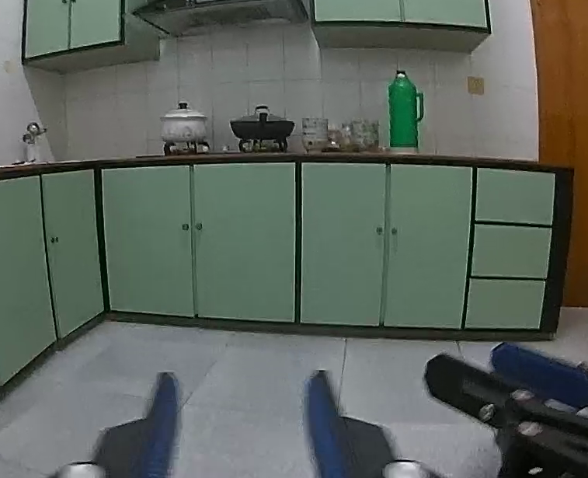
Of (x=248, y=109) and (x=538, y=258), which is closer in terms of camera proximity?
(x=538, y=258)

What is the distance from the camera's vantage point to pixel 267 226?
2.012m

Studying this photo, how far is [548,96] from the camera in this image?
222.4 centimetres

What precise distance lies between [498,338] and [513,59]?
1431 mm

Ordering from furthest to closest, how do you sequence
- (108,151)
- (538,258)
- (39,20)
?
(108,151), (39,20), (538,258)

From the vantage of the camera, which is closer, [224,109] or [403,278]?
[403,278]

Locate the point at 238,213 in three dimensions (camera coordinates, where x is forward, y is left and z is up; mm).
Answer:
(2019, 234, 110)

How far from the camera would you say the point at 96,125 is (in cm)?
259.4

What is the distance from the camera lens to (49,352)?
177.2 cm

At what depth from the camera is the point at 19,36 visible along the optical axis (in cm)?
209.5

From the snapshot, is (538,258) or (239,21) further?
(239,21)

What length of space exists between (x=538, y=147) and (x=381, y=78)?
0.918 m

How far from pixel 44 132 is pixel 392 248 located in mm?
1902

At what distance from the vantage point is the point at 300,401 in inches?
58.52

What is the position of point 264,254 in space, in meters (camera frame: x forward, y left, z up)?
(2.039, 0.126, -0.067)

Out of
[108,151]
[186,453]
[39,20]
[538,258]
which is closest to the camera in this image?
[186,453]

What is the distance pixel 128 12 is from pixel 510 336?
235.8cm

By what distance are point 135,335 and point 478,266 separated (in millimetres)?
1532

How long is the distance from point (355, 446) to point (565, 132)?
8.817 feet

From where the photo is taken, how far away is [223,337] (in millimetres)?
2036

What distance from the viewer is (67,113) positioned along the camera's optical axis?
102.57 inches

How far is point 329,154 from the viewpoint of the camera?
1919mm

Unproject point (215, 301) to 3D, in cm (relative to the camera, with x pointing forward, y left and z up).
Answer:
(211.6, 35.2, -28.0)
